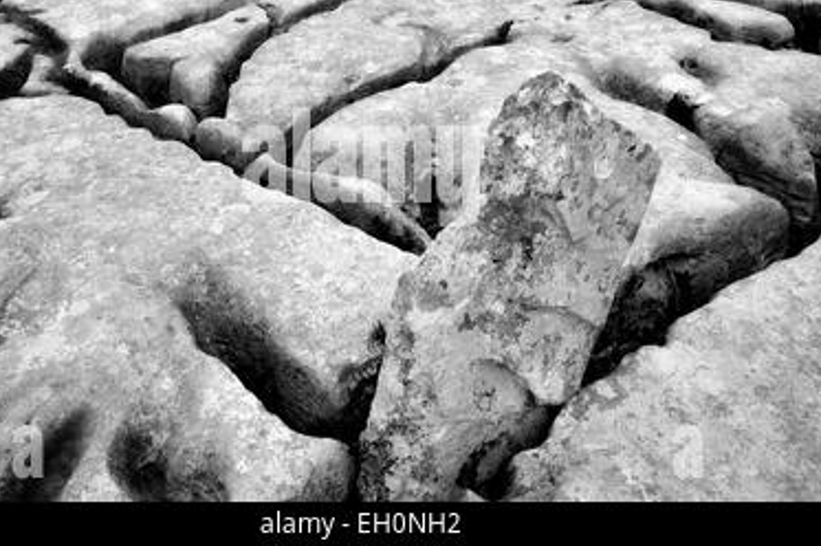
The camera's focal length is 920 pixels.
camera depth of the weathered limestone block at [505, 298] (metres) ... 1.39
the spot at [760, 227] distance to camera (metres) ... 1.82
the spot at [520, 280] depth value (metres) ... 1.38
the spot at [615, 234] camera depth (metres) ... 1.39
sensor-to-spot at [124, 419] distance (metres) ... 1.49
